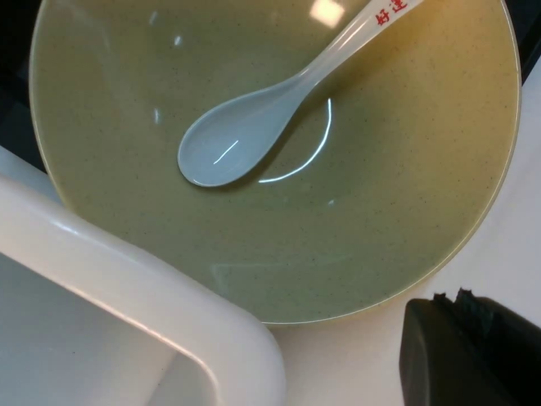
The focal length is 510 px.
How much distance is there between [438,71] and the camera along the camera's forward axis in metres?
0.260

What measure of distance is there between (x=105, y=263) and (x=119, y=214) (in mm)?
79

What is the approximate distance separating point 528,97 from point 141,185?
0.243m

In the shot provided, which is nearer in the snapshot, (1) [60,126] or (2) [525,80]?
(1) [60,126]

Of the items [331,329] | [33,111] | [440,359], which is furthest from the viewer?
[331,329]

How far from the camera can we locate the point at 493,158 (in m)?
0.237

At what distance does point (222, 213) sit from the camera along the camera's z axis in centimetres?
27.9

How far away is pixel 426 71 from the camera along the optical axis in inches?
10.40

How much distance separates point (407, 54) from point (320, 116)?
0.058 meters

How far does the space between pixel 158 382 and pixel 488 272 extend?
8.39 inches

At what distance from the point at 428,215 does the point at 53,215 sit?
0.167 m

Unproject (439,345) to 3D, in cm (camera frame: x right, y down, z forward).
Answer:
(3.1, 2.6, 9.5)

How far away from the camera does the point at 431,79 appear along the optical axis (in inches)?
10.34

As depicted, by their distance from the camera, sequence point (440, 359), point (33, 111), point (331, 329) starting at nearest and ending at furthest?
point (440, 359) < point (33, 111) < point (331, 329)

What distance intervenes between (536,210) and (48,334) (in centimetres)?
30.7

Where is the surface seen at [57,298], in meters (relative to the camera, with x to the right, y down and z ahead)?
(-0.126, 0.057, 0.299)

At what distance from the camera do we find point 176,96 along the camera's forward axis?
28.7 cm

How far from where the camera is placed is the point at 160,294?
6.56 inches

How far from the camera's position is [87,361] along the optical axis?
0.299 metres

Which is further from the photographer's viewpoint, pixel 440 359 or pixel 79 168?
pixel 79 168

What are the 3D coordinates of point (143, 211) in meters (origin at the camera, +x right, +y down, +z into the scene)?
(-0.064, 0.004, 0.254)

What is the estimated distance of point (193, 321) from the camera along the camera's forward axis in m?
0.166

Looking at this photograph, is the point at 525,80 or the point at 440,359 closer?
the point at 440,359
